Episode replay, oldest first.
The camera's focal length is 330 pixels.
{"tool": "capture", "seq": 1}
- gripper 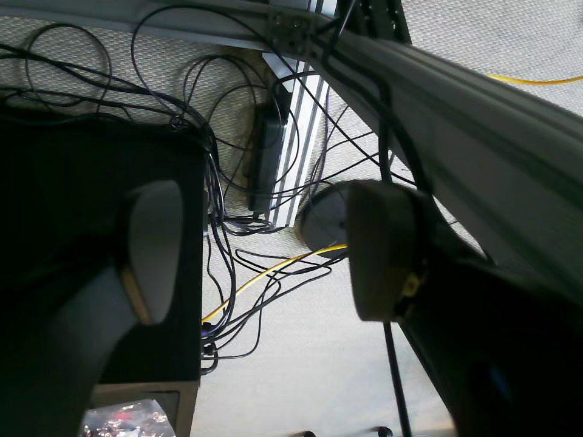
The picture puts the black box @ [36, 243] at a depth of 336 mm.
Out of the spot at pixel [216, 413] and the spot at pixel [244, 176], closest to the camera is the spot at pixel [244, 176].
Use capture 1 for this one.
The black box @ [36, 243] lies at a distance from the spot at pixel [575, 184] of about 437 mm.
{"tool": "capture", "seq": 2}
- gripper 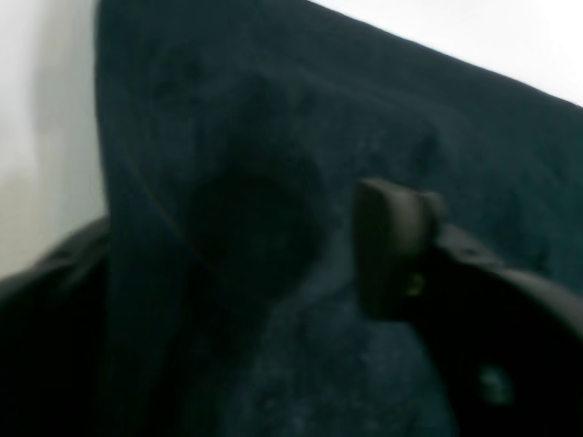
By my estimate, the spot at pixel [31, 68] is 125 mm from the camera.
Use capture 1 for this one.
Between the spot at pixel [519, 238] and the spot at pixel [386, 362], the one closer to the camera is the spot at pixel [519, 238].
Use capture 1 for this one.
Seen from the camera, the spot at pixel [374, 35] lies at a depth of 344 mm.
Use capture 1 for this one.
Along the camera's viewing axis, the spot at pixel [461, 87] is 205 mm out.
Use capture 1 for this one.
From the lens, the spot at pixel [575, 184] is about 138 mm away.
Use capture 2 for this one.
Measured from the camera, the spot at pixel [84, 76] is 129 mm away.
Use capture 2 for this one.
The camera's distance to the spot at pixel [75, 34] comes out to 133 mm.
